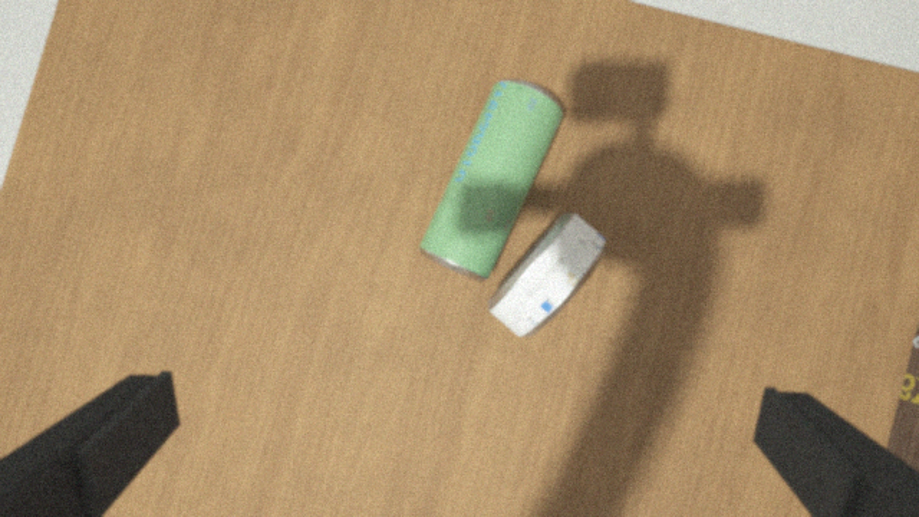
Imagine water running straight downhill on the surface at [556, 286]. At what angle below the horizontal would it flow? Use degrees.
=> 7
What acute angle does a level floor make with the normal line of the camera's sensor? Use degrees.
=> 87
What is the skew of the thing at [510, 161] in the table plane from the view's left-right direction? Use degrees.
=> 65
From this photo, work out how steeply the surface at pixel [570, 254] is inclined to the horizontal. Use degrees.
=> 21
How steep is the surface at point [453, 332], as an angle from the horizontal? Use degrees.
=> 0
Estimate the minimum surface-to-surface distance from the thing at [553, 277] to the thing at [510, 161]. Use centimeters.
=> 0.9
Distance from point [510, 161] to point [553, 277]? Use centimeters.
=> 8.6
